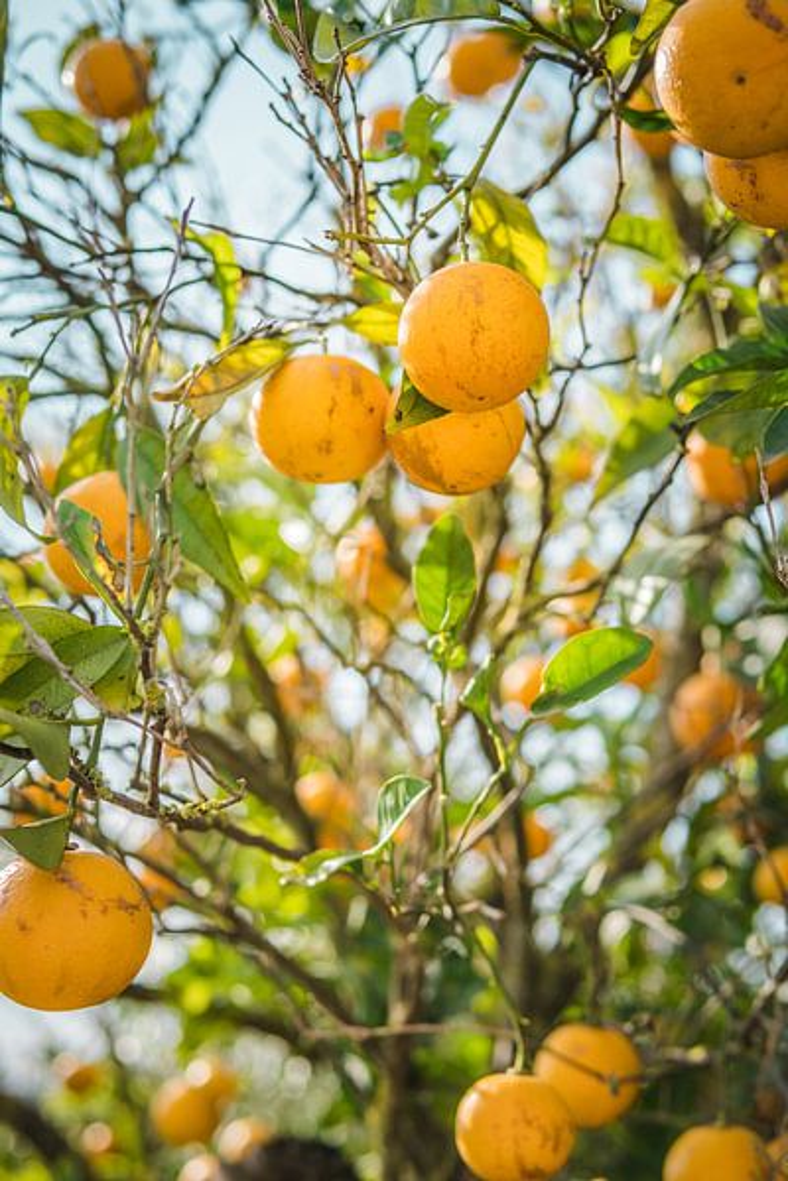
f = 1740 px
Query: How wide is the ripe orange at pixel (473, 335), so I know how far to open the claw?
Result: 6.9 cm
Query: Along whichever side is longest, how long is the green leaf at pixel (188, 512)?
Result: 10.4 cm
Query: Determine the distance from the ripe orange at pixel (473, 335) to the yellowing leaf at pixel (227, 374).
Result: 16.3 cm
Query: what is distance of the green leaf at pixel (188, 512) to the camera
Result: 90.9 cm
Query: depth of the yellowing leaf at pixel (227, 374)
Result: 88.4 cm
